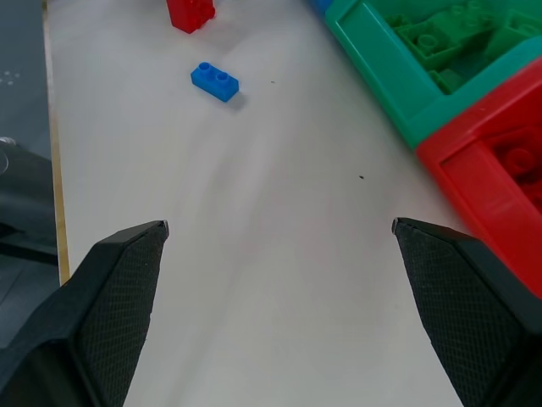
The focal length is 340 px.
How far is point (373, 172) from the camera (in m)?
0.215
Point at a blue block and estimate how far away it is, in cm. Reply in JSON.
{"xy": [216, 80], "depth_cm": 23.1}
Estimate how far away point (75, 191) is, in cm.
19.9
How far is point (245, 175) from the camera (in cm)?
21.5
